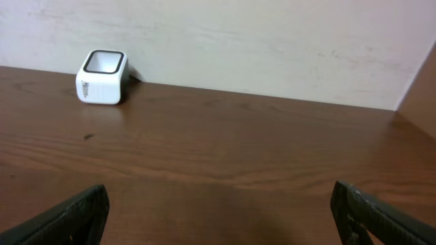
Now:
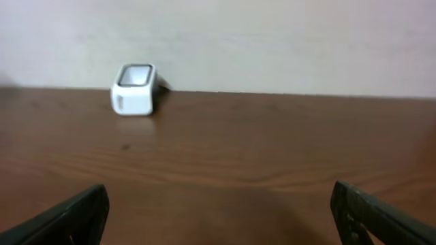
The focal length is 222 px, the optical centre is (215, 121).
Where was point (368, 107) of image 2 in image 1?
[331, 113]
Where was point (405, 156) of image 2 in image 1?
[359, 159]
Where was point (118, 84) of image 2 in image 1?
[84, 69]
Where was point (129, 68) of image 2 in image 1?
[98, 54]
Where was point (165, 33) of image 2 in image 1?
[140, 21]
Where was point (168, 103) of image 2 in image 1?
[138, 94]
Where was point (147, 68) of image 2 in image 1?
[118, 55]
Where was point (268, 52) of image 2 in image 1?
[243, 52]
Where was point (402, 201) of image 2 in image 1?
hidden
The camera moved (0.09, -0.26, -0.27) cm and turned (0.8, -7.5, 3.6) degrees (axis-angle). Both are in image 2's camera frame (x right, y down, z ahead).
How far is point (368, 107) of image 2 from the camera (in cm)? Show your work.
In image 1: (331, 113)
Lens distortion: small
With the camera's turn undone = (331, 113) rotated by (-0.8, 7.5, -3.6) degrees = (370, 107)
Parallax in x = 370 - 368 = 2 px, too small to triangulate
Depth by eye ≈ 53.7 cm
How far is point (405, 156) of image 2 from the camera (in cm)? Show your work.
In image 1: (359, 159)
Lens distortion: small
With the camera's turn undone = (359, 159) rotated by (-0.8, 7.5, -3.6) degrees = (407, 155)
Parallax in x = 407 - 405 = 2 px, too small to triangulate
Depth by eye ≈ 37.7 cm
